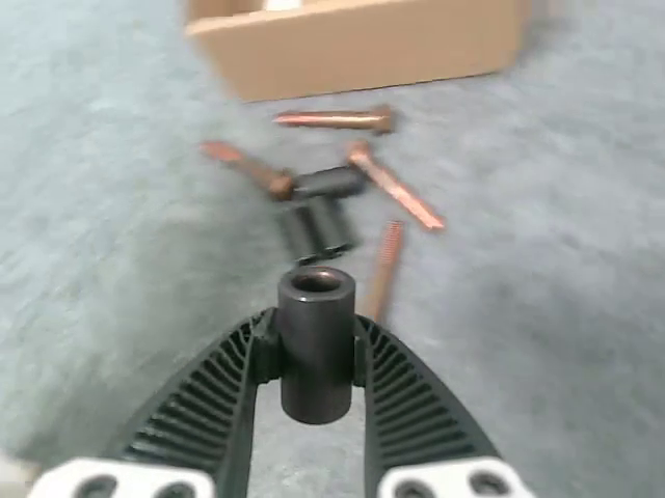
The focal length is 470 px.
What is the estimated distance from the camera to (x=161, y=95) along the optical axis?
0.342 metres

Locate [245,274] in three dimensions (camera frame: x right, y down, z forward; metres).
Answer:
(-0.058, 0.015, 0.279)

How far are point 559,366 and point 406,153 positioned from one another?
0.146 m

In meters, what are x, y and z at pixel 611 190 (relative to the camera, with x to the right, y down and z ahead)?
(0.146, -0.032, 0.255)

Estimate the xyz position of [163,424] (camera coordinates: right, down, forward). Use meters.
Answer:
(-0.033, 0.032, 0.087)

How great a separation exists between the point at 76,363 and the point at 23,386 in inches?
1.41

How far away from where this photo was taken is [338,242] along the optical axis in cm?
25.7

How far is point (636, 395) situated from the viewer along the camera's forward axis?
21.9 cm

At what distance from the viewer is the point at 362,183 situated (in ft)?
0.898

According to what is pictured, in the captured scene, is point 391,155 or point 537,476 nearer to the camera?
point 537,476

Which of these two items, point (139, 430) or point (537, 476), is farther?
point (537, 476)

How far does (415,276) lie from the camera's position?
0.259m

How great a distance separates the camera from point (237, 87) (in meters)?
0.308

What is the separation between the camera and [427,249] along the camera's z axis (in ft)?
0.865

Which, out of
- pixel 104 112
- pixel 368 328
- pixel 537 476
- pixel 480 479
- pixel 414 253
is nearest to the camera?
pixel 480 479

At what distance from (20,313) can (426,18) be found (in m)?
0.303

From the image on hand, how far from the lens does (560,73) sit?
28.6 centimetres

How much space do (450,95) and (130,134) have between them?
0.222 meters

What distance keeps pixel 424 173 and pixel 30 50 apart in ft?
1.141

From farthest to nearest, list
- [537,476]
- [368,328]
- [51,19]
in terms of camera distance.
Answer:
1. [51,19]
2. [537,476]
3. [368,328]

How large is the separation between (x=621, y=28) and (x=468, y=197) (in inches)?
5.82

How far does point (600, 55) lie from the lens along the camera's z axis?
0.285 meters

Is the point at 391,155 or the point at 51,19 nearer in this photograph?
the point at 391,155
